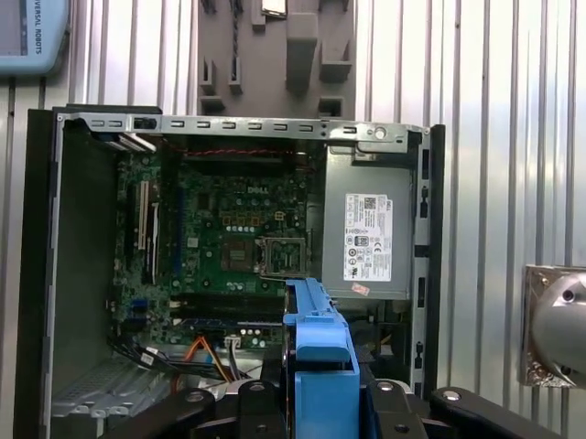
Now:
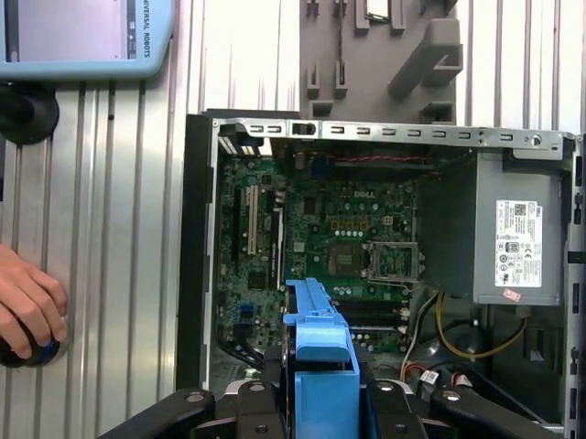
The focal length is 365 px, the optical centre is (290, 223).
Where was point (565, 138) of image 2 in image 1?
[410, 131]
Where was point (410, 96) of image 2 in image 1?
[308, 92]
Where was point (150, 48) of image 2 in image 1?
[42, 45]
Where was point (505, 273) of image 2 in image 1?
[354, 267]
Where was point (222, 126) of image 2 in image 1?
[68, 121]
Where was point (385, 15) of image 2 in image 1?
[282, 10]
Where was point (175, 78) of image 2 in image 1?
[75, 74]
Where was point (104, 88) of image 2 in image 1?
[4, 85]
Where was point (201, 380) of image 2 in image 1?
[44, 372]
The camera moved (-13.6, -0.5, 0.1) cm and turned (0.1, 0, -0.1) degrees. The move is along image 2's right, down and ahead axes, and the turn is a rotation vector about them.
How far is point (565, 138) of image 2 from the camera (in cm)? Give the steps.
Match in image 1: (410, 131)
Lens distortion: small
Without the rotation = (410, 131) rotated by (-0.1, 0, 0.1) degrees = (410, 132)
Shift in x = 410 - 565 = -155 px
Pixels from centre = 410 - 290 = 120 px
Depth = (focal length * move right - pixels from centre * move ahead) / shift = (365 * (-13.6) - 120 * 0.1) / (-155) = (-4964 - 12) / (-155) = -4976 / (-155) = 32.1 cm
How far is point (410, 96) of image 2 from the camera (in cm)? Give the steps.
Match in image 1: (308, 92)
Lens distortion: small
Without the rotation = (308, 92) rotated by (-0.1, 0, 0.1) degrees = (308, 93)
Shift in x = 308 - 410 = -102 px
Pixels from centre = 308 - 290 = 18 px
Depth = (focal length * move right - pixels from centre * move ahead) / shift = (365 * (-13.6) - 18 * 0.1) / (-102) = (-4964 - 1.8) / (-102) = -4965.8 / (-102) = 48.7 cm
